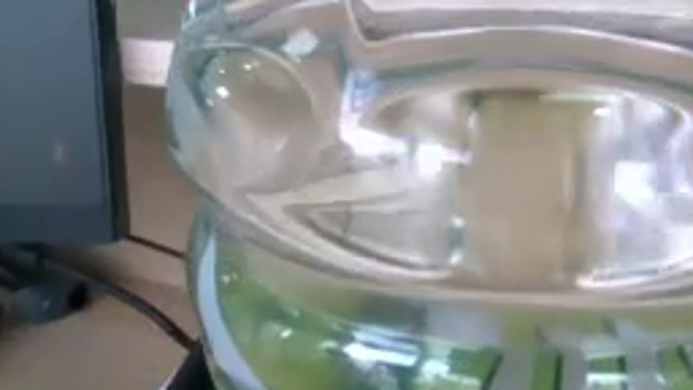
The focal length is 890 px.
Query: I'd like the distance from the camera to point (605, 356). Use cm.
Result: 6.7 cm
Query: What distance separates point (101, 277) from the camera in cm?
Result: 54.8 cm
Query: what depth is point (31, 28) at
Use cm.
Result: 35.4 cm
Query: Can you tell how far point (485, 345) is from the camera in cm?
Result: 6.8 cm
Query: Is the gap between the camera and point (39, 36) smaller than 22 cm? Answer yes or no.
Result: No
